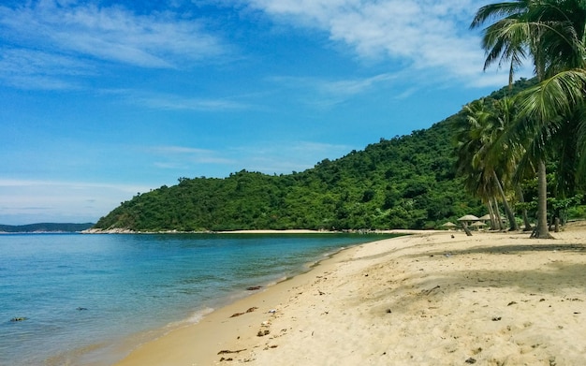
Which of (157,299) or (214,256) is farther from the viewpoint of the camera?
(214,256)

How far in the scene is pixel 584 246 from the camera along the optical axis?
1437cm

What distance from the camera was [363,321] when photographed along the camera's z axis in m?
8.27

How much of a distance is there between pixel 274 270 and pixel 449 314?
1930cm

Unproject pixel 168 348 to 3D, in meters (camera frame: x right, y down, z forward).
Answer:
(-2.77, 3.71, 9.41)

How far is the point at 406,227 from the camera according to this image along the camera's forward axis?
77.7 meters

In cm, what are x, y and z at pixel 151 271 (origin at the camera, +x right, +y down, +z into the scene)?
(-970, 609, 2880)

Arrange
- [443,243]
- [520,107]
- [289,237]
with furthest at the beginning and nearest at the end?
[289,237] → [443,243] → [520,107]

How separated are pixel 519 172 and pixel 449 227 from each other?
50.2m

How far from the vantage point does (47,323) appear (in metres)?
13.6

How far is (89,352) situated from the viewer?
9.91 metres

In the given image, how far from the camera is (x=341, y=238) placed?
65750 mm

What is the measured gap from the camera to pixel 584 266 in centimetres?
991

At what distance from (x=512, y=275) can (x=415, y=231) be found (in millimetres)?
65034

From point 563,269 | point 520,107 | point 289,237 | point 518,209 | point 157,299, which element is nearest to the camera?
point 563,269

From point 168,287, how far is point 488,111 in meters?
27.6

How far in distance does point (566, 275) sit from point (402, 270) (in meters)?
4.97

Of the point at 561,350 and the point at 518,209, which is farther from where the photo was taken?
the point at 518,209

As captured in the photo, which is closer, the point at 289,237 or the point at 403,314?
the point at 403,314

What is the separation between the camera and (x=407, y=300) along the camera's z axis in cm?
873

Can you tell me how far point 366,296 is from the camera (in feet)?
35.3

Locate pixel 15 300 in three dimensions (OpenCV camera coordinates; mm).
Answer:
(-12428, 5240, 18844)

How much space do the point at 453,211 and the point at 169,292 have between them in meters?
61.8
